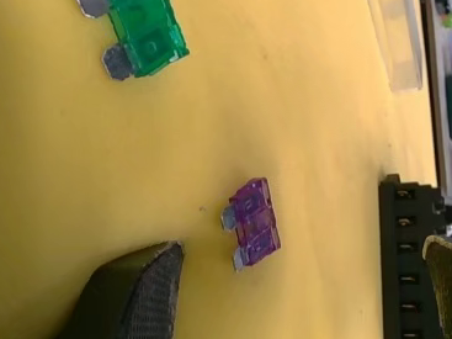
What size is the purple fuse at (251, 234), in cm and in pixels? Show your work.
True size ~ 1.8 cm
Endpoints: (241, 187), (258, 262)
Apparent size = sqrt((258 - 241)**2 + (262 - 187)**2) = 77 px
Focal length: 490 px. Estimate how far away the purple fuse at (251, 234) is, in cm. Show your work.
Distance from the camera = focal length * true size / apparent size = 490 * 1.8 / 77 = 11.5 cm
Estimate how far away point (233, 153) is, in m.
0.11
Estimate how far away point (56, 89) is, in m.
0.07
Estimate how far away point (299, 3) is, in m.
0.16
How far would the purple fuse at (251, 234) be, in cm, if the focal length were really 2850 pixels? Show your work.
Distance from the camera = focal length * true size / apparent size = 2850 * 1.8 / 77 = 66.6 cm
